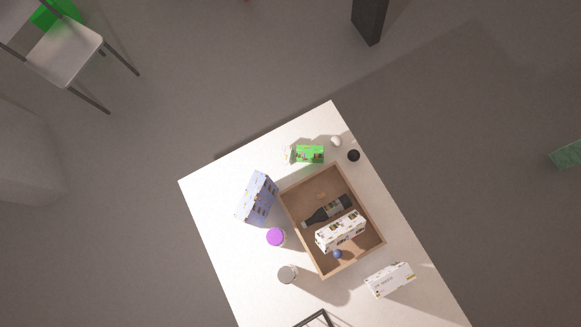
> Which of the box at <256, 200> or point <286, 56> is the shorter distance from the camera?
The box at <256, 200>.
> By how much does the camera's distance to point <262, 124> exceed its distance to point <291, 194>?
Approx. 0.92 m.
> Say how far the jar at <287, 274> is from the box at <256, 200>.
Approx. 0.32 m.
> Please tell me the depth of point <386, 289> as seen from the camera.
Approx. 1.16 m.
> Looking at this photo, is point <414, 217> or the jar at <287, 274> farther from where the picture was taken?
Point <414, 217>.
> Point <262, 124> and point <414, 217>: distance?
Approx. 1.21 m.
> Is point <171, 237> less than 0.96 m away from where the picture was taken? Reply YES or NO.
NO.
